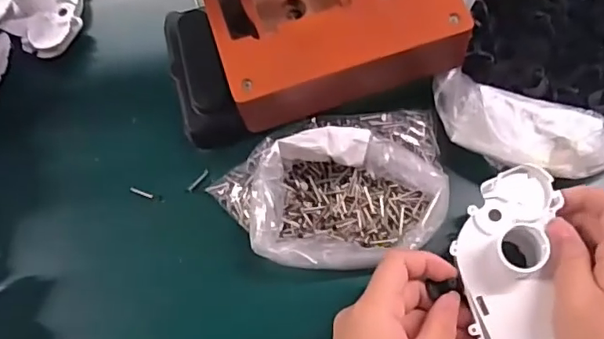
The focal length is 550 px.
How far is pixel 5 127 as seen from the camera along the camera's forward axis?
1.334 ft

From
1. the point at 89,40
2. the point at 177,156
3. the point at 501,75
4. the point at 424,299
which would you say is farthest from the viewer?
the point at 89,40

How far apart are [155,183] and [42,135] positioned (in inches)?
3.57

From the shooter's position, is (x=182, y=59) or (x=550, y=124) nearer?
(x=550, y=124)

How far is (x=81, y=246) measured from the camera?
15.06 inches

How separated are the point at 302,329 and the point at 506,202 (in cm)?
14.8

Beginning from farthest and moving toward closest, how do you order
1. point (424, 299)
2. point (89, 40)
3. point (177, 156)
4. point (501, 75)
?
point (89, 40)
point (177, 156)
point (501, 75)
point (424, 299)

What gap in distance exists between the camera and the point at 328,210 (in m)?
0.365

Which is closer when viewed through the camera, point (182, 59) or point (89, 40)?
point (182, 59)

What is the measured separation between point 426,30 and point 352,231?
0.133 m

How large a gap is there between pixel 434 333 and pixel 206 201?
0.178 meters

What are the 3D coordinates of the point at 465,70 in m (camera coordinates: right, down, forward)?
(0.109, -0.065, 0.363)

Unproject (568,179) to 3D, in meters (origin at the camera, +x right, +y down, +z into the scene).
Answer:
(0.167, 0.006, 0.336)

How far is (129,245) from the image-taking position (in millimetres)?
379

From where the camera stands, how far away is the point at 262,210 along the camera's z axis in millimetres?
341

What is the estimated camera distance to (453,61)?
14.25 inches

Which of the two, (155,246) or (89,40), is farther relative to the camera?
(89,40)

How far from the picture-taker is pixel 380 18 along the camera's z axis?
337 mm

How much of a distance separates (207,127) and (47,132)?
117mm

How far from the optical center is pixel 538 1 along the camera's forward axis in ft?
1.227

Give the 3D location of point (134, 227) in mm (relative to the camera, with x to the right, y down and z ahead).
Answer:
(-112, 40, 382)

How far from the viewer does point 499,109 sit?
336mm
